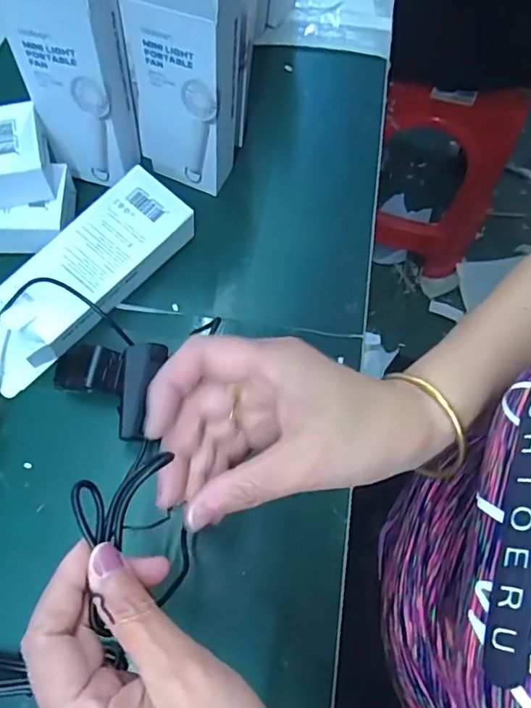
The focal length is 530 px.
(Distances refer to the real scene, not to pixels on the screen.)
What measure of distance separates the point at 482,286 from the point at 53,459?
3.962 feet

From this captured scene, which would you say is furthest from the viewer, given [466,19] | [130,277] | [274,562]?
[466,19]

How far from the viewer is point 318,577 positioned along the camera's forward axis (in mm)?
381

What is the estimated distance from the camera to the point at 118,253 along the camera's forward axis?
42.6 cm

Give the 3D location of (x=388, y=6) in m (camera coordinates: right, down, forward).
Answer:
(0.123, -0.356, 0.602)

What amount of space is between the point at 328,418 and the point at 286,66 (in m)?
0.448

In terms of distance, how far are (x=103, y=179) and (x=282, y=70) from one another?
8.73 inches

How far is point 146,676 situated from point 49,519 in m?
0.216

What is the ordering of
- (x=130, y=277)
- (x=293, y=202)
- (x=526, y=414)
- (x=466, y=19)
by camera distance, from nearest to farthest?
(x=526, y=414)
(x=130, y=277)
(x=293, y=202)
(x=466, y=19)

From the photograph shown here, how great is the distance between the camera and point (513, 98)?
0.944 metres

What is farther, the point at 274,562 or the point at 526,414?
the point at 274,562

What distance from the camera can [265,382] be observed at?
25.7cm

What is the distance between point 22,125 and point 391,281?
1.041 metres

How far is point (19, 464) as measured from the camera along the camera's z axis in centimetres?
38.7

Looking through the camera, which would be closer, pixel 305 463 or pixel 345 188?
pixel 305 463

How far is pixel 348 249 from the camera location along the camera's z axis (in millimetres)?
499

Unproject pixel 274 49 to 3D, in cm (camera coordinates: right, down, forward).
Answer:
(0.5, -30.6, 57.6)

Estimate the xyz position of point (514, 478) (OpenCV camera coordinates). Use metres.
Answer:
(0.100, 0.052, 0.224)

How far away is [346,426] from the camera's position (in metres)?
0.256

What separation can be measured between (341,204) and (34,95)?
277 millimetres

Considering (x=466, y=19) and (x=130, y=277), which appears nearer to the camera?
(x=130, y=277)

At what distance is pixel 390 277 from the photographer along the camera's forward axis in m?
1.339

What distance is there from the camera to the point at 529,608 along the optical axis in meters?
0.195
